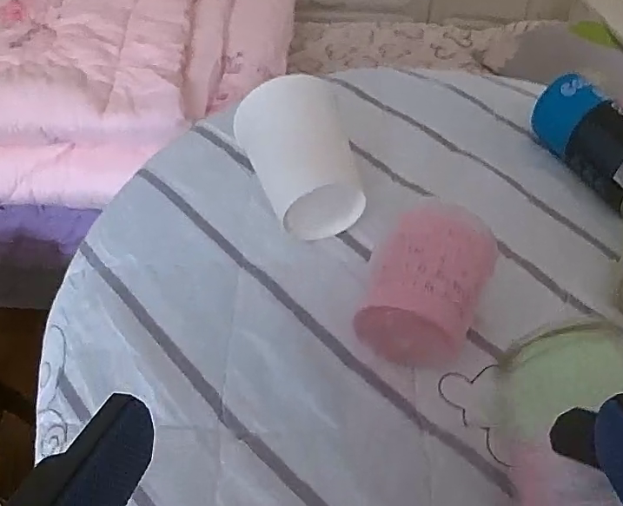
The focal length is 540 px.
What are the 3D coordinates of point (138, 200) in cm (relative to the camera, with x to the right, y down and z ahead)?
(-11.8, -3.5, 35.1)

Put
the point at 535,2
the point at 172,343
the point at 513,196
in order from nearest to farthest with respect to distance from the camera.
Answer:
1. the point at 172,343
2. the point at 513,196
3. the point at 535,2

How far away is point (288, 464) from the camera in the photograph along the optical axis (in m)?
0.231

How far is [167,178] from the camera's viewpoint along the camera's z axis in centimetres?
36.5

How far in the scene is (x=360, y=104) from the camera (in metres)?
0.427

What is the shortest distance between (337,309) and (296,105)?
12.4 centimetres

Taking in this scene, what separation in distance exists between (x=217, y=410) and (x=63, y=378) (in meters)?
0.088

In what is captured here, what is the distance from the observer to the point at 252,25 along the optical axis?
3.449 ft

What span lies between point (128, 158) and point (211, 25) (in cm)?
38.3

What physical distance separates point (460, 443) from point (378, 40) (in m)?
1.382

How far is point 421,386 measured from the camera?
0.260 metres

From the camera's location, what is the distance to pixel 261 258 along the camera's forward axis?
31.7cm

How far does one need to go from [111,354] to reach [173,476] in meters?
0.078

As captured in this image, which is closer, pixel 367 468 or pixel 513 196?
pixel 367 468

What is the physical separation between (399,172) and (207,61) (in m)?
0.662

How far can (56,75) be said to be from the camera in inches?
30.26

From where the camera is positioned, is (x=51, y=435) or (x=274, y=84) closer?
(x=51, y=435)

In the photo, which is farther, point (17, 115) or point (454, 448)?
point (17, 115)

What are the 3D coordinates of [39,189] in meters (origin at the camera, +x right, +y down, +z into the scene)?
(-0.449, -0.101, 0.796)

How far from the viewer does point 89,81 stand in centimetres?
78.9

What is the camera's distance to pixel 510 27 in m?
1.469

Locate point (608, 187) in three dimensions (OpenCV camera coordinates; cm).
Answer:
(20.8, -4.6, 33.4)

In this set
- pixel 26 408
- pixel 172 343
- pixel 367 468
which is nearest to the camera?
pixel 367 468
